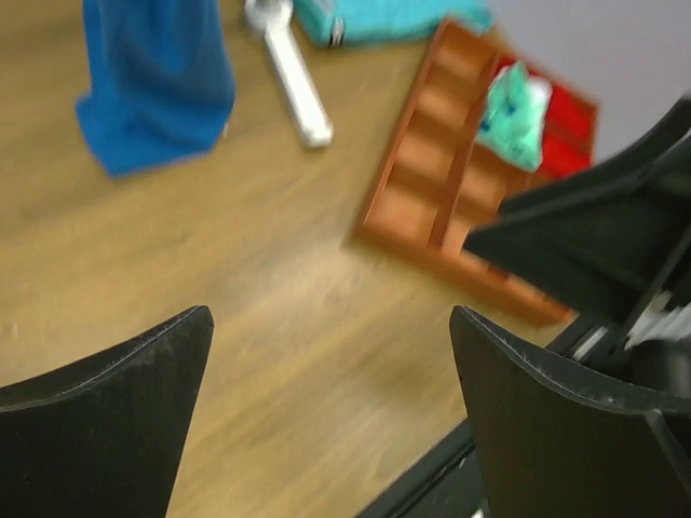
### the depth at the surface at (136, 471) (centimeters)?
9.8 cm or so.

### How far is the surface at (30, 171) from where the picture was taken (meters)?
0.406 m from the camera.

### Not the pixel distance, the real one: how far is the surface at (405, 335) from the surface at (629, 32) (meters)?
approx 0.516 m

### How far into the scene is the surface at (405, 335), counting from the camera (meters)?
Estimated at 0.473 m.

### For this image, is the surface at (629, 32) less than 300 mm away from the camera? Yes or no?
No.

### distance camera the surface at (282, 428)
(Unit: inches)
Depth: 15.8 in.

